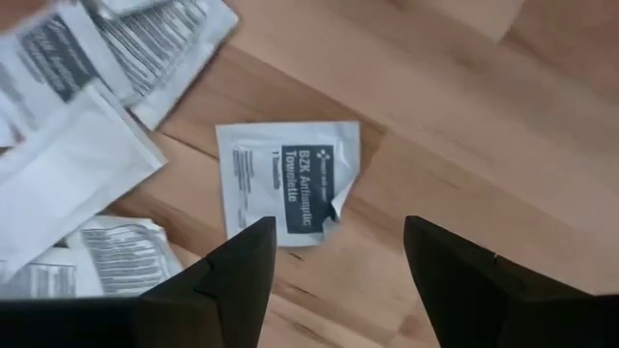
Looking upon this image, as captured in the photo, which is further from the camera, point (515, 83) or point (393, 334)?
point (393, 334)

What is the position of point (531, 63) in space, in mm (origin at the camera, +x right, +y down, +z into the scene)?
(76, -39, 110)

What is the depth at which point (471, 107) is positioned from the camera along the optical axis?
115mm

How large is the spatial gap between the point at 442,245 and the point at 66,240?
155mm

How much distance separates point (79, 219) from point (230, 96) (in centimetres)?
8.7

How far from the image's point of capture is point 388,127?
0.389ft

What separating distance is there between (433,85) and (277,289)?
106 millimetres

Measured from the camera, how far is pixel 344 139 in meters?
0.121

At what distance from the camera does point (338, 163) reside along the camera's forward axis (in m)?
0.123

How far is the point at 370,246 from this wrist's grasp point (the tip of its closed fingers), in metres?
0.028

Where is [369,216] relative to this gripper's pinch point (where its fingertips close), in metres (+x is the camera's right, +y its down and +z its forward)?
(0.012, -0.002, 0.019)

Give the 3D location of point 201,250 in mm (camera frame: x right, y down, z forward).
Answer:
(-50, 34, 138)

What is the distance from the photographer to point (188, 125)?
0.124 m

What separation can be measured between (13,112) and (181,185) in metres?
0.073

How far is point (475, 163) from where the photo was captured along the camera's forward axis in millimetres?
120

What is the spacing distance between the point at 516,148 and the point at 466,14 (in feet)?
0.172

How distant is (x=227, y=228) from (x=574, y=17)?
149 mm

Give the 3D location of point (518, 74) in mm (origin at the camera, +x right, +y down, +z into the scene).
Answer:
(73, -36, 111)

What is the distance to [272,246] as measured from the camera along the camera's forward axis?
0.097 metres

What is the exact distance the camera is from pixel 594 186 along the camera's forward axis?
0.391 feet

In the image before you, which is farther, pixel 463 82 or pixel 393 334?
pixel 393 334

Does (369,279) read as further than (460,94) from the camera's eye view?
Yes

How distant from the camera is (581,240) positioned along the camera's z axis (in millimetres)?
125

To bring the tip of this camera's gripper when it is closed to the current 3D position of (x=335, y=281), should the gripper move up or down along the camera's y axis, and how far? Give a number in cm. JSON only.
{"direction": "down", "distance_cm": 2.8}

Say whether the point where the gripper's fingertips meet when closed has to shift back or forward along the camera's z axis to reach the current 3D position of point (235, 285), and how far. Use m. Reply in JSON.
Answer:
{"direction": "back", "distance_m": 0.043}
